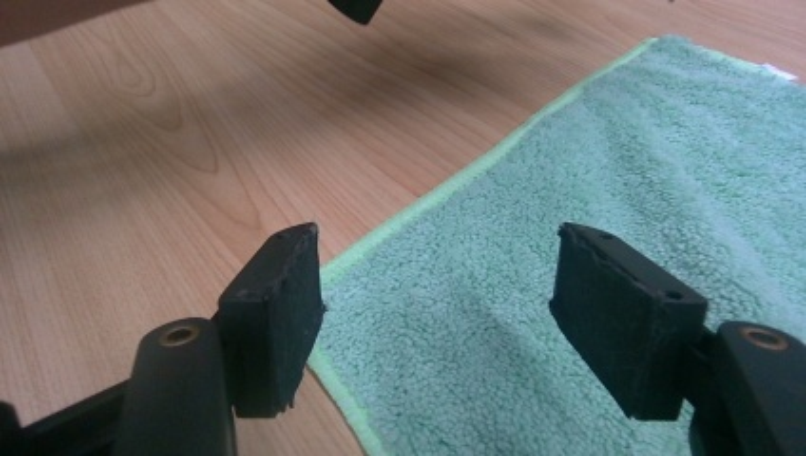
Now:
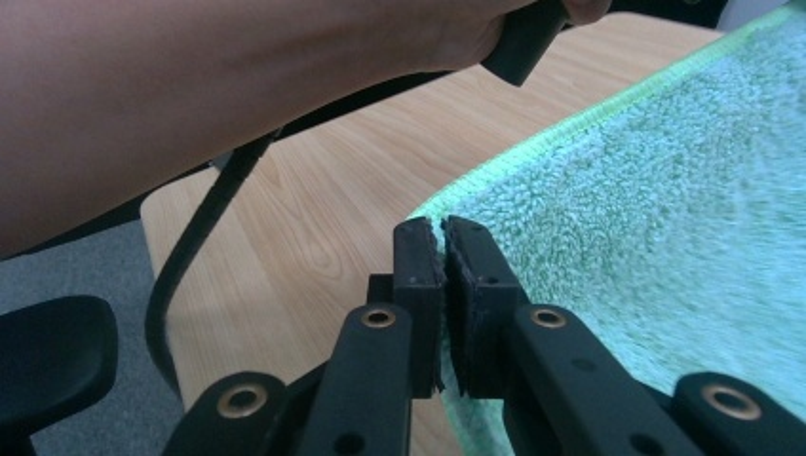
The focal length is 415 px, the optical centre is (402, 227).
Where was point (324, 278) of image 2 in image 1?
[131, 96]
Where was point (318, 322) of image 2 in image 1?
[118, 136]
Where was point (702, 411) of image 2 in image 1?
on the gripper
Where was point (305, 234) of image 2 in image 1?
[115, 59]
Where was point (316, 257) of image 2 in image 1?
[126, 79]
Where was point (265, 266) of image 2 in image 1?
[59, 91]
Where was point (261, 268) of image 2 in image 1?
[54, 93]
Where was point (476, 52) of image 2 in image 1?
out of view
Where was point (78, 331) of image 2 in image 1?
out of view
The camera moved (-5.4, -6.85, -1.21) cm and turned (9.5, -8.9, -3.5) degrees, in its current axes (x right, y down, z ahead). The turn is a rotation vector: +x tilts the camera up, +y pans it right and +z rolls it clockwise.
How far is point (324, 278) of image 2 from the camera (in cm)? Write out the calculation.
Match in image 1: (131, 96)
Lens distortion: small
With the camera's turn undone = (131, 96) rotated by (-9.5, 8.9, 3.5) degrees = (228, 163)
Parallax in y = 163 - 278 = -115 px
Pixels from centre = 163 - 227 = -64 px
Depth = (focal length * move down - pixels from centre * move ahead) / parallax = (415 * (-6.85) - (-64) * (-1.21)) / (-115) = (-2842.75 - 77.44) / (-115) = -2920.19 / (-115) = 25.4 cm
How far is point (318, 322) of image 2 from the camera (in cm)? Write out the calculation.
Match in image 1: (118, 136)
Lens distortion: small
With the camera's turn undone = (118, 136) rotated by (-9.5, 8.9, 3.5) degrees = (213, 197)
Parallax in y = 197 - 322 = -125 px
Pixels from centre = 197 - 227 = -30 px
Depth = (focal length * move down - pixels from centre * move ahead) / parallax = (415 * (-6.85) - (-30) * (-1.21)) / (-125) = (-2842.75 - 36.3) / (-125) = -2879.05 / (-125) = 23.0 cm
